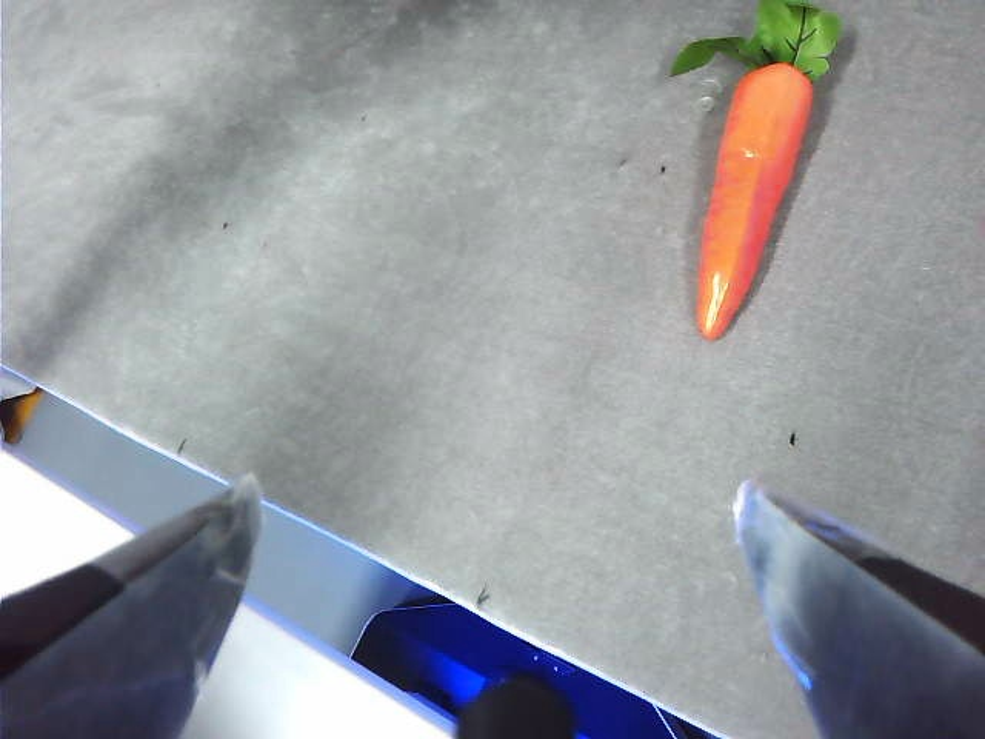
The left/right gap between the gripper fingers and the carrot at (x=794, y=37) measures 0.146 m to the right.
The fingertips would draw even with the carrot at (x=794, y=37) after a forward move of 0.271 m.
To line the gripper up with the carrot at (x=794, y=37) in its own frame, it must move 0.100 m up.
